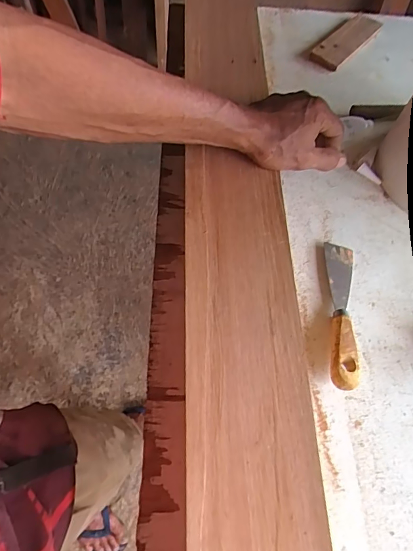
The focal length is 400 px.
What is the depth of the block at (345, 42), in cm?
63.4
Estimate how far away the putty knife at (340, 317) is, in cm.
41.6
